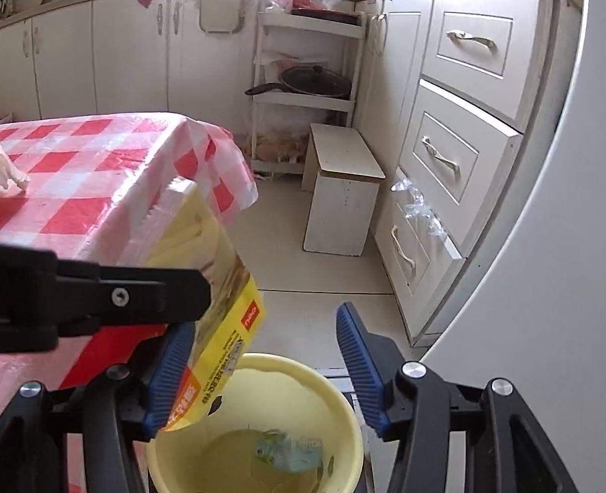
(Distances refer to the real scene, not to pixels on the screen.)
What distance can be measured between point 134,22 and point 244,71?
53.9 cm

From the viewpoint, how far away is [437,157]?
1.663 feet

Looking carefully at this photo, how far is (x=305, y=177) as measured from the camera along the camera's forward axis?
110.4cm

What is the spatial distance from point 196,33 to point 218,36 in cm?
9.0

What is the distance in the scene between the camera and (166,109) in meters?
1.17

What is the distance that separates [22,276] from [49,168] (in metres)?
0.35

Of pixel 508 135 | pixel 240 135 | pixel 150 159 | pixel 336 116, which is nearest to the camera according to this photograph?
pixel 150 159

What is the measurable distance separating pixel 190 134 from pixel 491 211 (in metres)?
0.48

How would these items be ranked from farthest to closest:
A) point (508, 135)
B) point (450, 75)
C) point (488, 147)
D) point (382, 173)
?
1. point (382, 173)
2. point (450, 75)
3. point (488, 147)
4. point (508, 135)

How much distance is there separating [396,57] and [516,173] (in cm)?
51.0

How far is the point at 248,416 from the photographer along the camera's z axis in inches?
15.96

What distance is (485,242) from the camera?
0.44 m

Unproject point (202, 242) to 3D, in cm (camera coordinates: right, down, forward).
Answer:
(-4.1, -0.2, 12.3)

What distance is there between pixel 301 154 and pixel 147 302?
1106mm

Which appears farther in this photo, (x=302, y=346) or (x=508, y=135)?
(x=302, y=346)

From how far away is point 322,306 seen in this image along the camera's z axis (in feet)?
2.46

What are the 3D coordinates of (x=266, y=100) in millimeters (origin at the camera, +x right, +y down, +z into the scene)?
(-114, -491, 961)

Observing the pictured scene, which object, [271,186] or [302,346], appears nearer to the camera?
[302,346]

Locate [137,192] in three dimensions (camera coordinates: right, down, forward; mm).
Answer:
(-158, -51, 265)

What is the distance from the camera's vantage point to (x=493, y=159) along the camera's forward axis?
0.38 metres

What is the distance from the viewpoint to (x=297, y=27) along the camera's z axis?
0.83m

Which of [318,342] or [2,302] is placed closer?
[2,302]

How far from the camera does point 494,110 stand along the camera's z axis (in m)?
0.37
